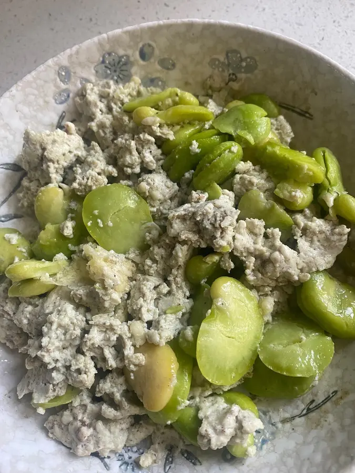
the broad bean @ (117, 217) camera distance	15.4 centimetres
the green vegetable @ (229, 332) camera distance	14.3 centimetres
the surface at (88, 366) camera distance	14.3 centimetres
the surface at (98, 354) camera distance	14.6 centimetres
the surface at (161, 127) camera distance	16.2 centimetres
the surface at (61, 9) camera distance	20.7 centimetres
